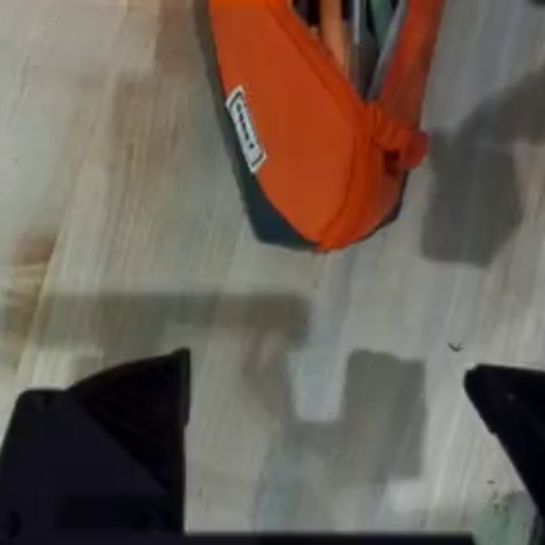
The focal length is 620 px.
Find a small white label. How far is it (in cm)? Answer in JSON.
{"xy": [237, 101], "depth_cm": 28.7}
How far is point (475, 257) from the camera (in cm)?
34.1
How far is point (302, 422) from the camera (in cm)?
33.5
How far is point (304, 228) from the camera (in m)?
0.297
